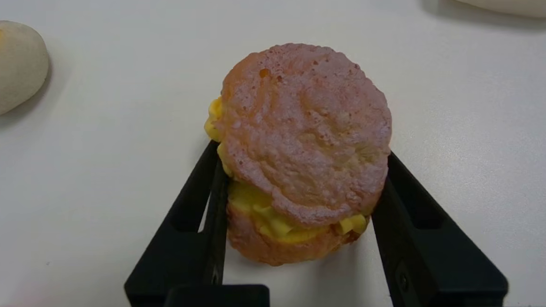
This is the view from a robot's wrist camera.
The desk at <88, 190> lies at a distance from the pastry at <303, 138> of about 0.116 m.
Between the pastry at <303, 138> and the spot at pixel <430, 103>, the object deeper in the scene is the spot at pixel <430, 103>.
In this image, the depth of the desk at <88, 190> is roughly 0.148 m.
In the real scene, the spot at pixel <515, 228> and the spot at pixel <457, 173> are separated by 0.030 m, point to point.
